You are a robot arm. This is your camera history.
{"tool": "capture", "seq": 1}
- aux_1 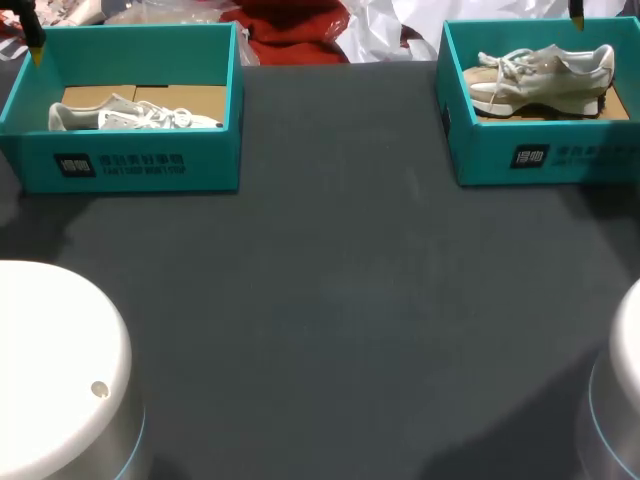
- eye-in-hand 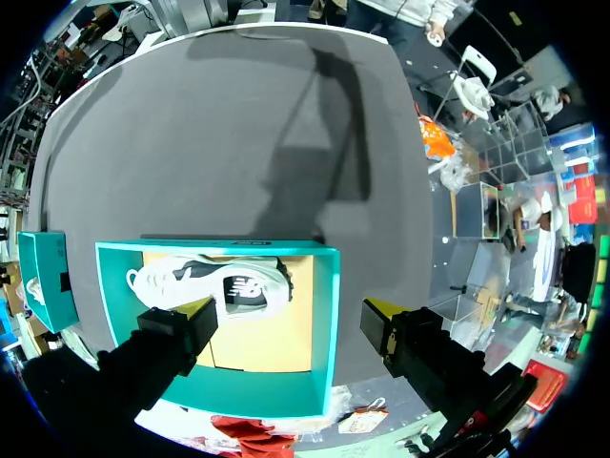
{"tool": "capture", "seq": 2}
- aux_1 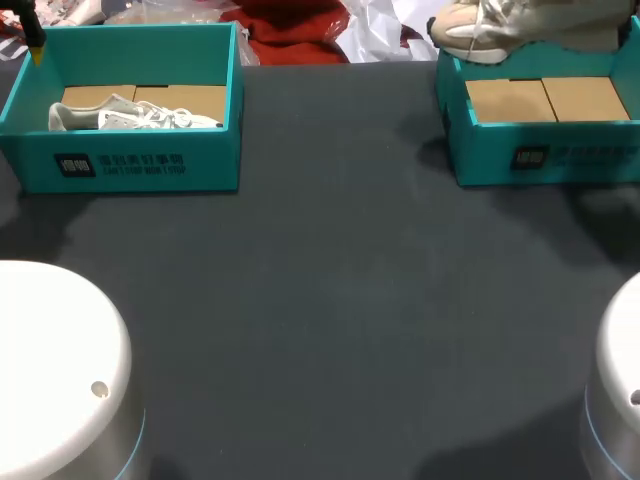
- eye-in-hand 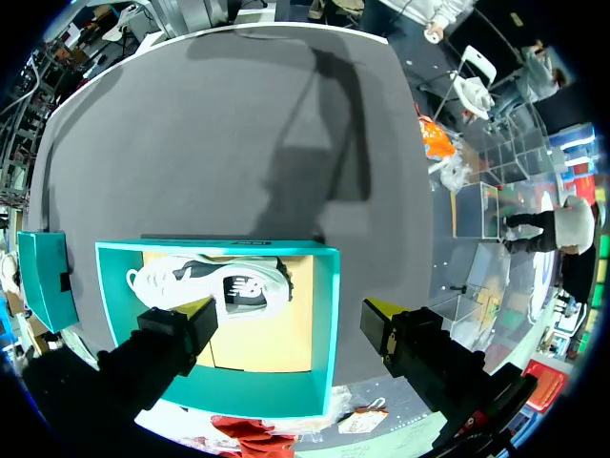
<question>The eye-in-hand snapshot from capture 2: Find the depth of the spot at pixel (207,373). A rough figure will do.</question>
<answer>32 cm</answer>
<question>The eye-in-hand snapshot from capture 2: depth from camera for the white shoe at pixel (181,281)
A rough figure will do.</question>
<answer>26 cm</answer>
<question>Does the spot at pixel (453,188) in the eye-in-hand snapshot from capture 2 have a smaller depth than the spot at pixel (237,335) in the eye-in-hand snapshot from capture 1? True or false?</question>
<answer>False</answer>
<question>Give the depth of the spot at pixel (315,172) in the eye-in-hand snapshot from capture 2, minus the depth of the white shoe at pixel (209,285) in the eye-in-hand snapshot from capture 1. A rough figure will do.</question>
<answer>12 cm</answer>
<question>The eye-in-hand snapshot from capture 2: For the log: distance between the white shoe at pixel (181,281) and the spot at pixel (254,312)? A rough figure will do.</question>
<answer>12 cm</answer>
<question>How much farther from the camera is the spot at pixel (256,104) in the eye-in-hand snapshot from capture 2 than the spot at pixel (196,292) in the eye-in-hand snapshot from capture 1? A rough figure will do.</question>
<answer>10 cm</answer>
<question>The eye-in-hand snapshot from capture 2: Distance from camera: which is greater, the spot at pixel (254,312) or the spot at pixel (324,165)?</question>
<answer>The spot at pixel (324,165)</answer>
